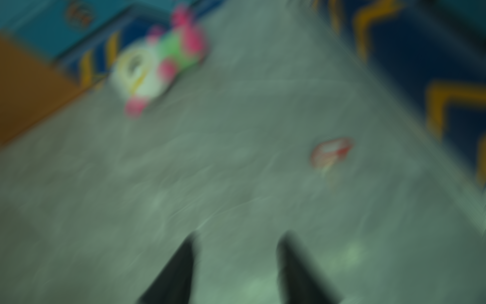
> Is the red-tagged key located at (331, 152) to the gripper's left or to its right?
right
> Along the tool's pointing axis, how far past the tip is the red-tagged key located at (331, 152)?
15.0 centimeters
